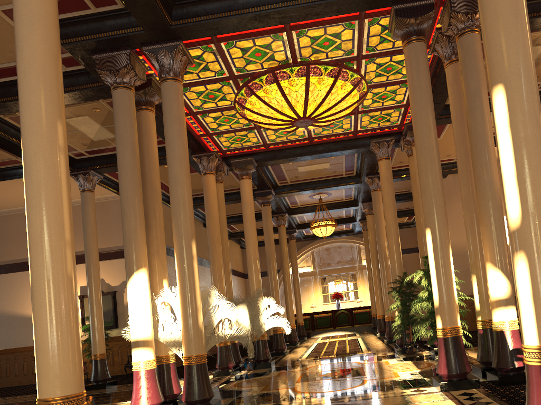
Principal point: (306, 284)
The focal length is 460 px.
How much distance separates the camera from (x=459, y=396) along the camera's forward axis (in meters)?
6.21

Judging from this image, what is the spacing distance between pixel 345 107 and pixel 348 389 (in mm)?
6177

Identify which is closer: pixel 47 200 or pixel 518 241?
pixel 518 241

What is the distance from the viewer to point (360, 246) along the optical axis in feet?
94.4

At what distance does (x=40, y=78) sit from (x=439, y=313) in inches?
222

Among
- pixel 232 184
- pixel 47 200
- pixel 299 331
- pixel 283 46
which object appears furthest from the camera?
pixel 299 331

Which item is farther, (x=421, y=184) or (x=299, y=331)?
(x=299, y=331)

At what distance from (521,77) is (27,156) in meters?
4.00

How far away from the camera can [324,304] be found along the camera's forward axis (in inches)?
1135

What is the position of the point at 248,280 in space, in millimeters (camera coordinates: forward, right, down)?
(29401, -3756, -251)

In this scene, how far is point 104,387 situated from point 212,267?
4187mm

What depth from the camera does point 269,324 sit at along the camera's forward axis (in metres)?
12.3

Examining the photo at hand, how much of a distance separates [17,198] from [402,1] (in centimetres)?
1407

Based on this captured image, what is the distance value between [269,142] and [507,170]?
997cm

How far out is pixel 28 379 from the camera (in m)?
16.1

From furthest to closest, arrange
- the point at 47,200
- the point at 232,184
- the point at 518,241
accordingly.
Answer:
the point at 232,184
the point at 47,200
the point at 518,241

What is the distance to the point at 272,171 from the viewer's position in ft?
50.1

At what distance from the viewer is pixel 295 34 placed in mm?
7942

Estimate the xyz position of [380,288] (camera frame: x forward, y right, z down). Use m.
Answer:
(19.93, 3.21, 0.20)

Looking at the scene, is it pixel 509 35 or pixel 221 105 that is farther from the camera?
pixel 221 105

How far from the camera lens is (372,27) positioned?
314 inches

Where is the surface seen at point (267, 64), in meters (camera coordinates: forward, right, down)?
(8.78, -0.82, -4.21)

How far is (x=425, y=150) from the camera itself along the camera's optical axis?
697 cm
